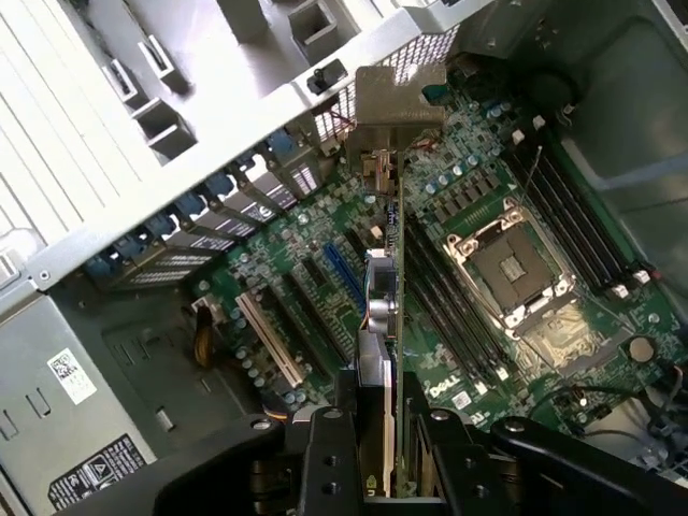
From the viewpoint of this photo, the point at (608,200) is 33.5 centimetres away.
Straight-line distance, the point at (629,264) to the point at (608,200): 5.5 centimetres.
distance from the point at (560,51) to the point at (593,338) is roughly 22.0 centimetres
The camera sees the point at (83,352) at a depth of 20.6 centimetres.
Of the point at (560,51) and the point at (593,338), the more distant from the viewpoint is the point at (593,338).
